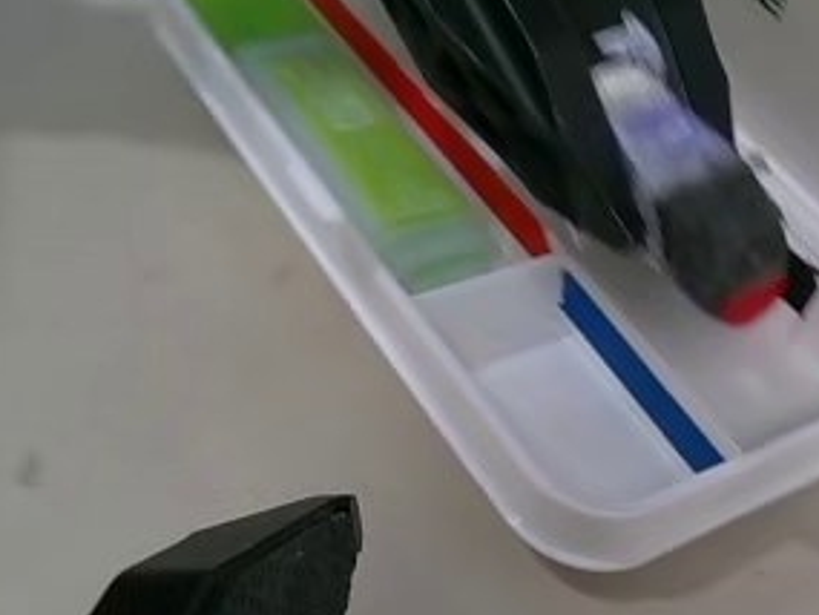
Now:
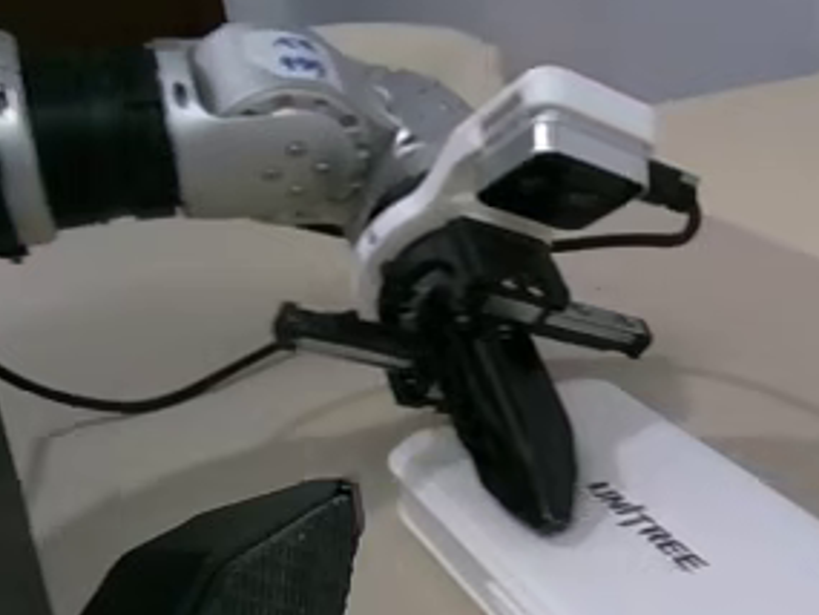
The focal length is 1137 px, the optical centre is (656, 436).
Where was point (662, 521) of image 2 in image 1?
hidden
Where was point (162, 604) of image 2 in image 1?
on the gripper
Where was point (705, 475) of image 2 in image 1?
hidden
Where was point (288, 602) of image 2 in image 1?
on the gripper
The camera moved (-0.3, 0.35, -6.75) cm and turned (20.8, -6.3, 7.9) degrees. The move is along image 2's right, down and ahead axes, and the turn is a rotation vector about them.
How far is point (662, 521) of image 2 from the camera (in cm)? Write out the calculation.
Same point in image 1: hidden, so can't triangulate
Depth ≈ 34.6 cm
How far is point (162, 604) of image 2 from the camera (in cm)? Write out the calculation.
Same point in image 1: it moves with the camera, so can't triangulate
Depth ≈ 7.1 cm
